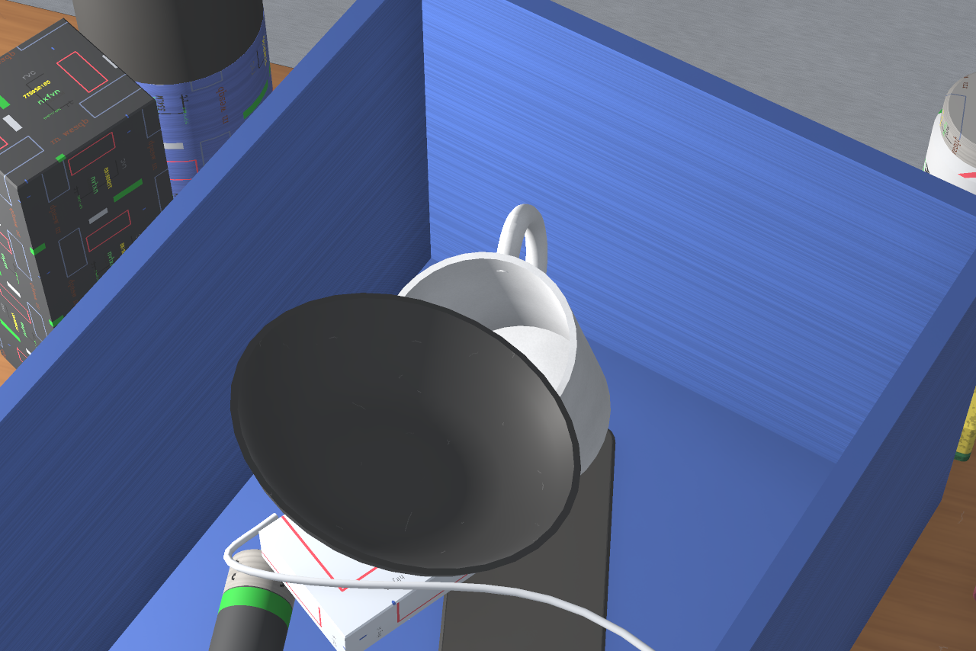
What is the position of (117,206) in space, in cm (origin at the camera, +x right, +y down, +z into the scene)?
(-16.8, -5.4, 104.4)

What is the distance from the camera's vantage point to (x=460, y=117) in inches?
43.24

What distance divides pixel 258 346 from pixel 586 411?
0.159 metres

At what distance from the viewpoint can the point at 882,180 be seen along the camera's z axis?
3.146ft

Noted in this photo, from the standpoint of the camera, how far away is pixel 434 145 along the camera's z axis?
44.41 inches

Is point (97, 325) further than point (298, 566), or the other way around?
point (298, 566)

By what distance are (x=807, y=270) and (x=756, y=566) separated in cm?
15.4

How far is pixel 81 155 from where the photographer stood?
39.49 inches

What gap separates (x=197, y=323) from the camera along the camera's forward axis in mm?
997

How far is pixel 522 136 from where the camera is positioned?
1081mm

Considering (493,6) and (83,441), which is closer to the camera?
(83,441)

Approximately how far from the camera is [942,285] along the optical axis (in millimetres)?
986

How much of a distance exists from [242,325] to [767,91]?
137.5cm

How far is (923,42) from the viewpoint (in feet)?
7.786

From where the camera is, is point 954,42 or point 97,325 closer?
point 97,325

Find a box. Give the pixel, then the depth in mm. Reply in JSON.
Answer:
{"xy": [69, 178], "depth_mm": 1007}

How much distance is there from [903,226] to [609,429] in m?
0.225

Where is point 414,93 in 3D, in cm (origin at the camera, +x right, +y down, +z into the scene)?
(-3.5, -11.0, 108.9)
